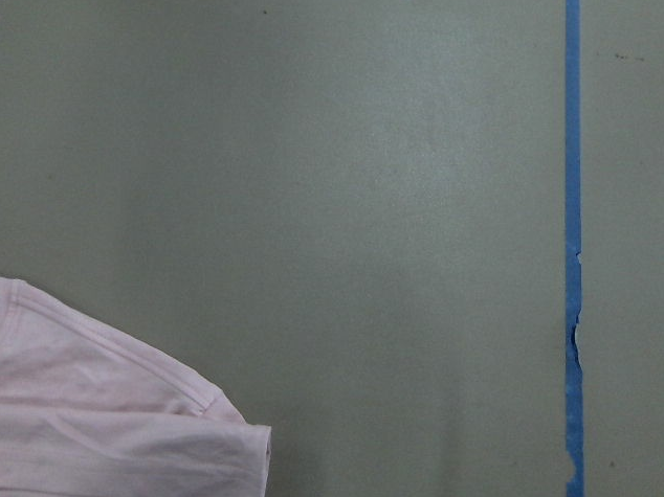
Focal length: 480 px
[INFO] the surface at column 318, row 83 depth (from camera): 32.5 centimetres
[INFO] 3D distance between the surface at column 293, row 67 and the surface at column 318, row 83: 2.1 centimetres
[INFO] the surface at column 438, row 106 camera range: 32.4 centimetres
